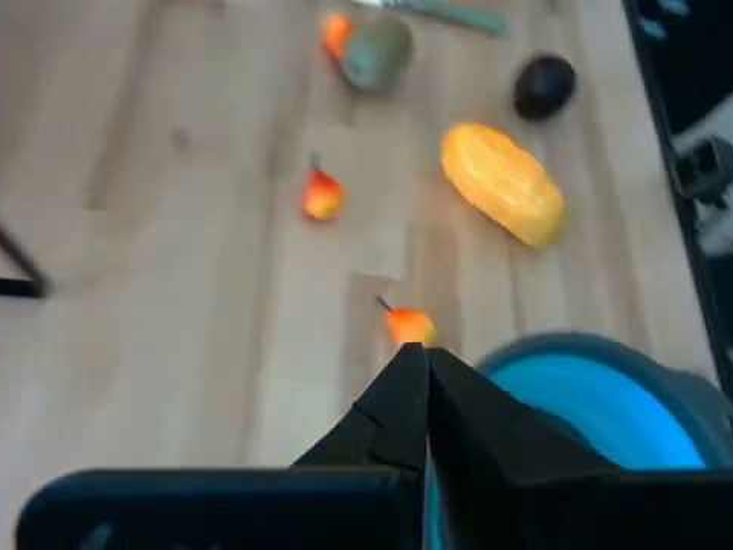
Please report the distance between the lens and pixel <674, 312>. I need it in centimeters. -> 38.1 centimeters
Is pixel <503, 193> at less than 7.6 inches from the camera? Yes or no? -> no
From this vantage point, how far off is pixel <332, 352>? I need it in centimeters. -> 29.9 centimeters
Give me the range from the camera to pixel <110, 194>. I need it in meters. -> 0.289 meters
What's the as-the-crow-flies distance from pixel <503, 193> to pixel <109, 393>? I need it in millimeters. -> 271 millimeters
